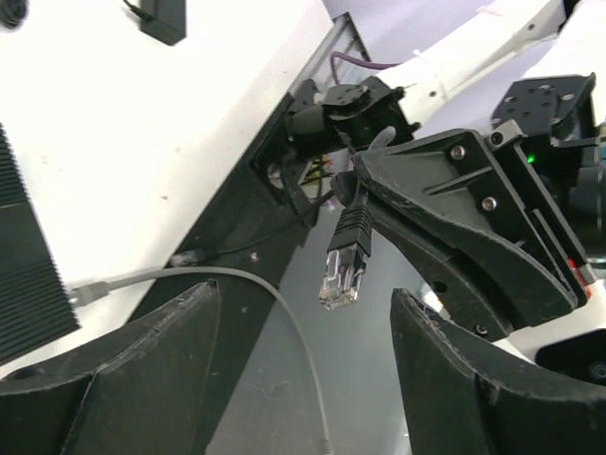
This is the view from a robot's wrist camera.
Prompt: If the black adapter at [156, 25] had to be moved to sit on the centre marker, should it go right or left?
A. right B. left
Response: A.

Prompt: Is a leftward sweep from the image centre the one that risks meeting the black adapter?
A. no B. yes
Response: B.

